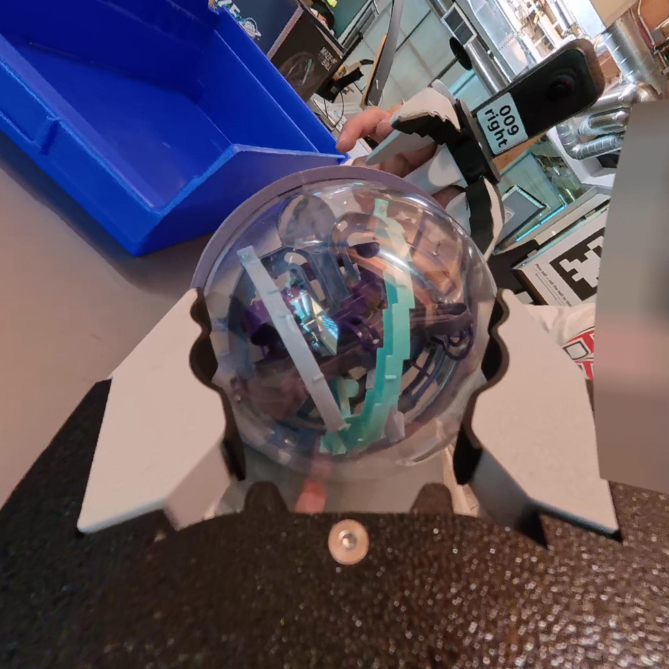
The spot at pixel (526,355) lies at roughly 9.0 centimeters from the camera.
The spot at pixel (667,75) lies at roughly 276.6 centimeters from the camera.
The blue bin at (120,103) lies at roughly 29.0 centimeters from the camera.
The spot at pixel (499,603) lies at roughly 4.5 centimeters from the camera.
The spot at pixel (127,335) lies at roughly 18.2 centimeters from the camera.
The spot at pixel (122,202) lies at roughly 17.4 centimeters from the camera.
